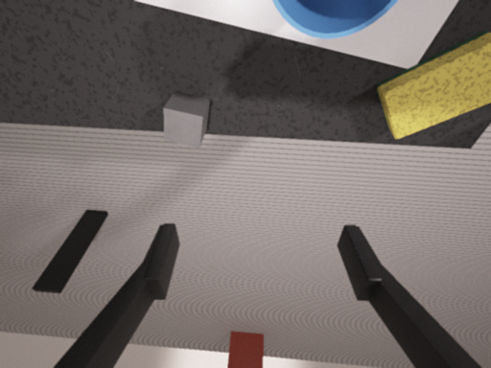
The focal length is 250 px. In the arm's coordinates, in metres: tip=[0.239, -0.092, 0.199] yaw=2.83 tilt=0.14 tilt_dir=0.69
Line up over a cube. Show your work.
Cube: pixel (185, 119)
Going straight down, the gripper lands at: (265, 91)
Offset right in the picture ≈ -0.089 m
Offset up in the picture ≈ -0.018 m
Picture right, in the arm's axes = (cos(yaw), sin(yaw)) = (cos(2.83), sin(2.83)) = (-0.952, 0.307)
Picture up, in the arm's axes = (-sin(yaw), cos(yaw)) = (-0.307, -0.952)
Move = offset right * picture right + offset up * picture up = -0.089 * (-0.952, 0.307) + (-0.018) * (-0.307, -0.952) = (0.090, -0.010) m
Target = tip + move = (0.239, -0.092) + (0.090, -0.010) = (0.329, -0.102) m
Length of the move = sqrt(0.090^2 + (-0.010)^2) = 0.091 m
Lined up before the move (within 0.02 m)? 0.091 >= 0.02, so no
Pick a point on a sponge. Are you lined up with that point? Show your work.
Sponge: pixel (438, 87)
Going straight down, the gripper lands at: (265, 91)
Offset right in the picture ≈ 0.175 m
Offset up in the picture ≈ 0.024 m
Picture right, in the arm's axes = (cos(yaw), sin(yaw)) = (cos(2.83), sin(2.83)) = (-0.952, 0.307)
Picture up, in the arm's axes = (-sin(yaw), cos(yaw)) = (-0.307, -0.952)
Move = offset right * picture right + offset up * picture up = 0.175 * (-0.952, 0.307) + 0.024 * (-0.307, -0.952) = (-0.174, 0.031) m
Target = tip + move = (0.239, -0.092) + (-0.174, 0.031) = (0.065, -0.061) m
Length of the move = sqrt((-0.174)^2 + 0.031^2) = 0.177 m
Lined up (within 0.02 m)? 0.177 >= 0.02, so no
